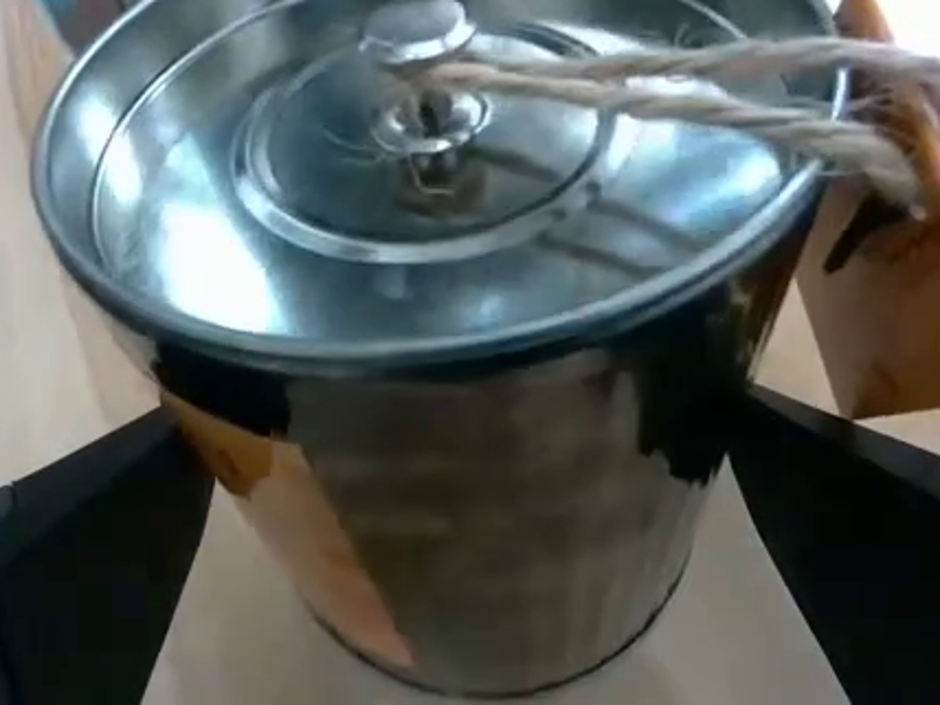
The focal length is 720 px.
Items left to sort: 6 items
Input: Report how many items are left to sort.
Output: There are 6 items left to sort.
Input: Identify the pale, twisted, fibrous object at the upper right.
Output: It is a piece of twine or thin rope.
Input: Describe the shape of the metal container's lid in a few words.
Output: Round, with raised rings
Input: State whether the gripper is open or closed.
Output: The gripper is open, with its two black fingers spread apart.
Input: Relative to the gripper, how far over to the left or right is the silvery candle tin at (429, 308) in millimeters? Number only. Positive means right.
Output: -10
